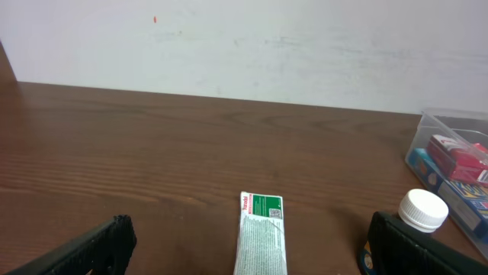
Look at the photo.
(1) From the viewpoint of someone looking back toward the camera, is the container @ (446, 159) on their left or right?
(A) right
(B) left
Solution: (B)
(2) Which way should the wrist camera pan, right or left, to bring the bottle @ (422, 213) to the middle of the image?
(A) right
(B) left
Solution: (A)
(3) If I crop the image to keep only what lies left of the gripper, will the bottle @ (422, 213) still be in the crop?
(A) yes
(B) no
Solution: (B)
